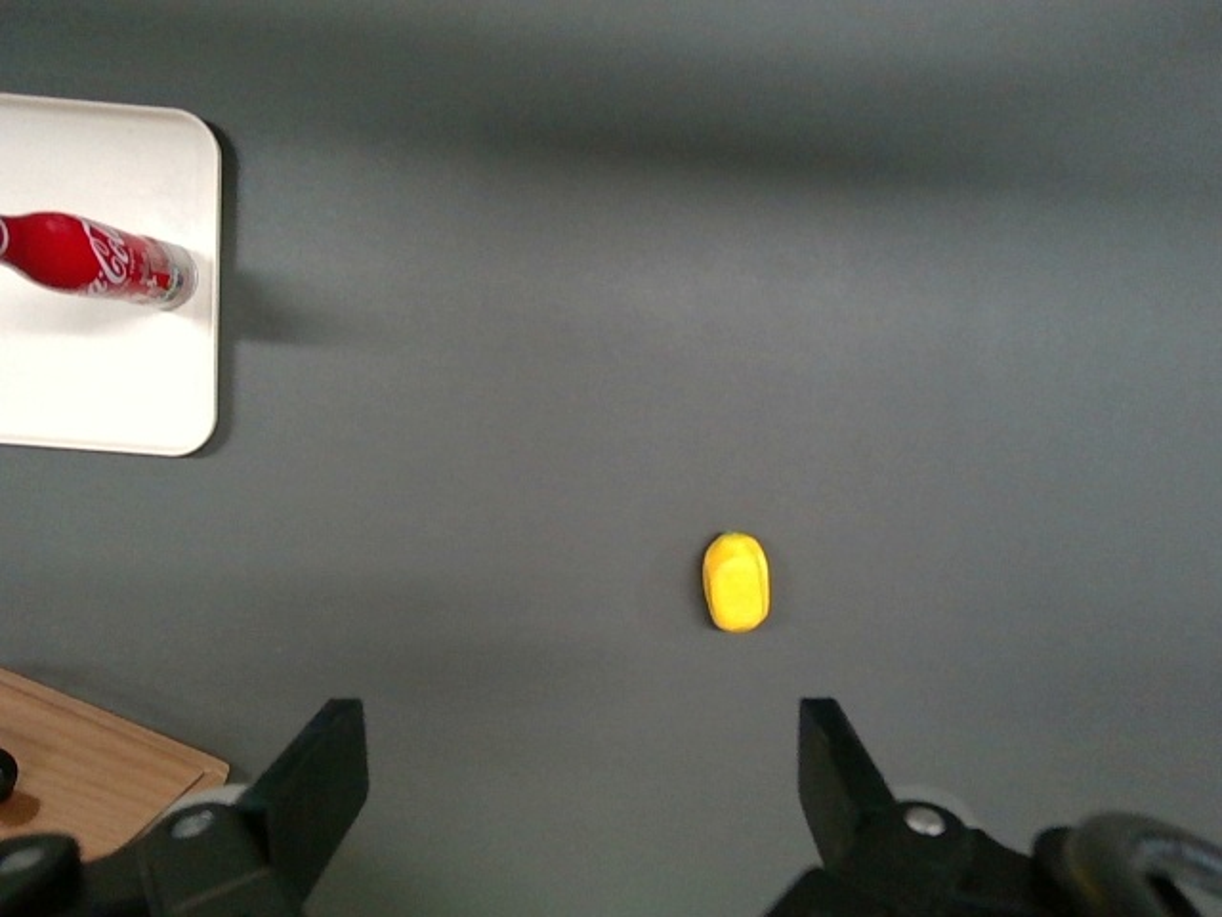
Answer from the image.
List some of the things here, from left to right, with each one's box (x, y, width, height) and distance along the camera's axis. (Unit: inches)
white tray: [0, 94, 220, 363], 23.0 in
red coca-cola bottle: [0, 212, 197, 96], 17.7 in
brown wooden box: [0, 671, 229, 189], 21.4 in
yellow object: [703, 531, 66, 101], 22.5 in

